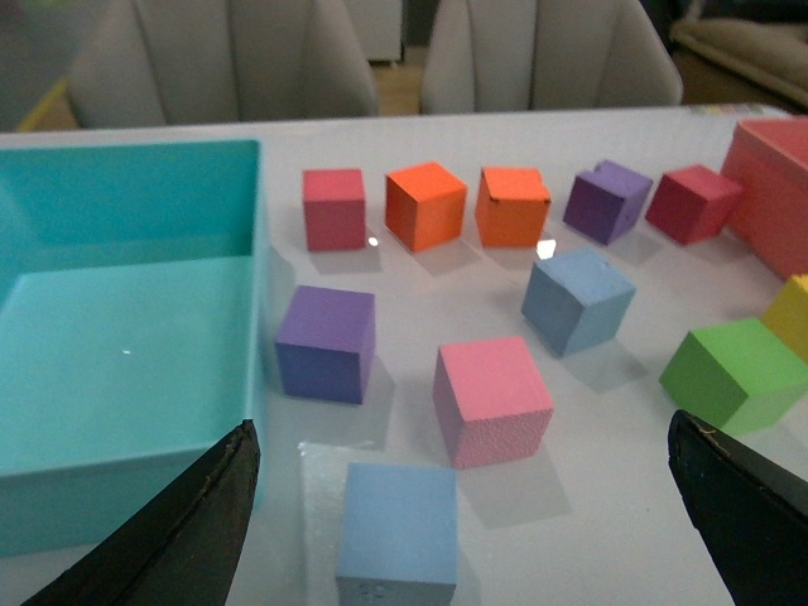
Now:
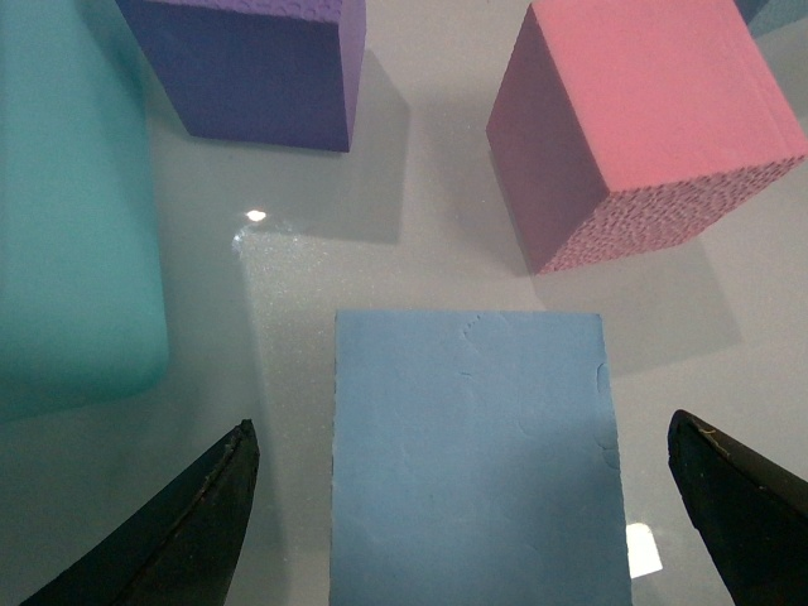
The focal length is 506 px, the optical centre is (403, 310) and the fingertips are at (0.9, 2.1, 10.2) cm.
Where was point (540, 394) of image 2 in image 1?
[426, 498]
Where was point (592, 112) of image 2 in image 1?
[459, 389]
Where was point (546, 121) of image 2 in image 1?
[446, 392]
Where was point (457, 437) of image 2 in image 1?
[392, 511]
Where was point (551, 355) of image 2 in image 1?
[433, 484]
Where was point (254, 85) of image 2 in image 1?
[321, 374]
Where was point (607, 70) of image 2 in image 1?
[467, 372]
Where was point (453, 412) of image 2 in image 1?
[391, 502]
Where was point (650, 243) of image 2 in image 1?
[510, 452]
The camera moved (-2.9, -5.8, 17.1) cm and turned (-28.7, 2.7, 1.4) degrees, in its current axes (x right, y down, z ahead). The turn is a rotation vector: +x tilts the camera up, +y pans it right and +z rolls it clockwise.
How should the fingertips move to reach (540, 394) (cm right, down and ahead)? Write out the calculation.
In image 1: (426, 498)
Lens distortion: small
Corrected for the turn = (426, 498) rotated by (28.7, -2.7, -1.4) degrees = (402, 236)
Disparity in y = 236 − 394 = -158 px
Pixels from centre = 236 − 310 = -74 px
Depth = (focal length × move down − pixels from centre × move ahead) / disparity = (506 × (-5.8) − (-74) × 17.1) / (-158) = (-2934.8 − (-1265.4)) / (-158) = -1669.4 / (-158) = 10.6 cm
Right of the camera = (x − centre x) × depth / focal length = (540 − 403) × 10.6 / 506 = 2.9 cm
Down from the camera = (y − centre y) × depth / focal length = (394 − 310) × 10.6 / 506 = 1.8 cm
Offset = (right, down, depth) − fingertips = (2.9, 1.8, 10.6) − (0.9, 2.1, 10.2) = (2.0, -0.3, 0.4) cm
Would the fingertips close on that exact spot? yes
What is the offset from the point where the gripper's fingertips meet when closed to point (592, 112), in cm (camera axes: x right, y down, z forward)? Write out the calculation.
In image 1: (459, 389)
Lens distortion: small
Corrected for the turn = (459, 389) rotated by (28.7, -2.7, -1.4) degrees = (435, 127)
Disparity in x = 435 − 592 = -157 px
Pixels from centre = 435 − 403 = 32 px
Depth = (focal length × move right − pixels from centre × move ahead) / disparity = (506 × (-2.9) − 32 × 17.1) / (-157) = (-1467.4 − 547.2) / (-157) = -2014.6 / (-157) = 12.8 cm
Right of the camera = (x − centre x) × depth / focal length = (592 − 403) × 12.8 / 506 = 4.8 cm
Down from the camera = (y − centre y) × depth / focal length = (112 − 310) × 12.8 / 506 = -5.0 cm
Offset = (right, down, depth) − fingertips = (4.8, -5.0, 12.8) − (0.9, 2.1, 10.2) = (3.9, -7.1, 2.6) cm
Would the fingertips close on that exact spot? no
